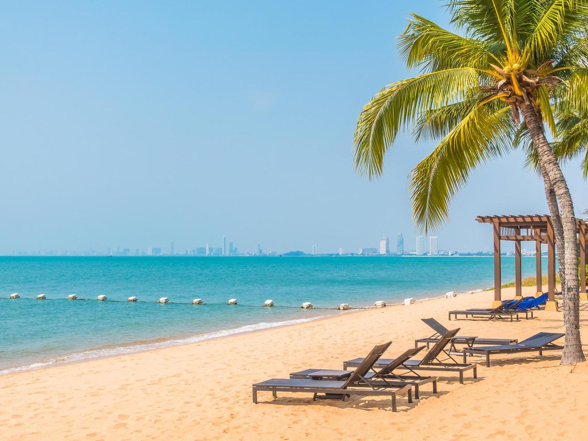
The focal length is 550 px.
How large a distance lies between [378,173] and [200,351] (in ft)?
18.4

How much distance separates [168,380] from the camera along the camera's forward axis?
8195 millimetres

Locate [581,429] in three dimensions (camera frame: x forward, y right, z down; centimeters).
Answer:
(495, 259, 188)

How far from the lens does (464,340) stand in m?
8.54

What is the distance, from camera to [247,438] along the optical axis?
17.0 feet

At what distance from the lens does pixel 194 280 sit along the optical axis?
6054 cm

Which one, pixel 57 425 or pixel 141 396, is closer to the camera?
pixel 57 425

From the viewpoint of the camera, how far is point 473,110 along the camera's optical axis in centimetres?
815

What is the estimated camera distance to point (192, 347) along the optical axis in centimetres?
1250

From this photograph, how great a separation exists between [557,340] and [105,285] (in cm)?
4810

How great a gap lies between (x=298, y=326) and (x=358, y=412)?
10.6m

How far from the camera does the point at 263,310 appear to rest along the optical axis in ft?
82.9

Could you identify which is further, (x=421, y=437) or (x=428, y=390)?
(x=428, y=390)

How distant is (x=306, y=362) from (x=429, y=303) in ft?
46.9

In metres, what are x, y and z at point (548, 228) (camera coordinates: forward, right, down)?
(15.53, 7.18, 0.22)

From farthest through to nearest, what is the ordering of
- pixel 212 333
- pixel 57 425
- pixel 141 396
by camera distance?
pixel 212 333
pixel 141 396
pixel 57 425

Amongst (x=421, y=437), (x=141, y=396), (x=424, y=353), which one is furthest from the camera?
(x=424, y=353)

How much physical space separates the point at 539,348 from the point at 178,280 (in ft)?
181

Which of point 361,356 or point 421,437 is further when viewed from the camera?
point 361,356

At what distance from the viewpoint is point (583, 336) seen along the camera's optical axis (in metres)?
10.3

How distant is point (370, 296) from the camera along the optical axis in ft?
114

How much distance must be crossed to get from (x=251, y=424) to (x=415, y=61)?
6353 mm

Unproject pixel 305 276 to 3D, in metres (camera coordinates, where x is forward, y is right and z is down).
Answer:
(69.62, 1.48, 7.07)
